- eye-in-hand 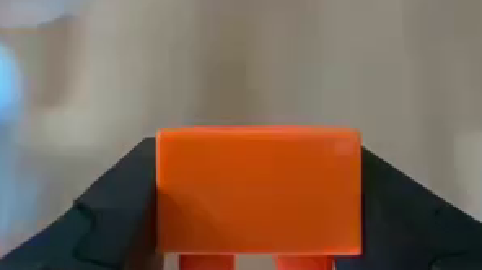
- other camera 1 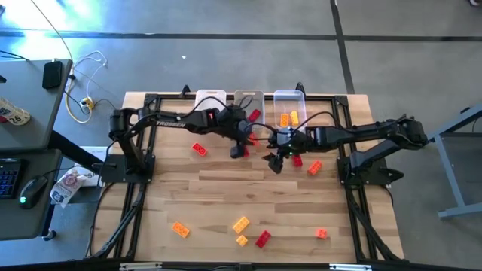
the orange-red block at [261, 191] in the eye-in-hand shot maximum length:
3 centimetres
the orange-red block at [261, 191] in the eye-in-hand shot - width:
2 centimetres
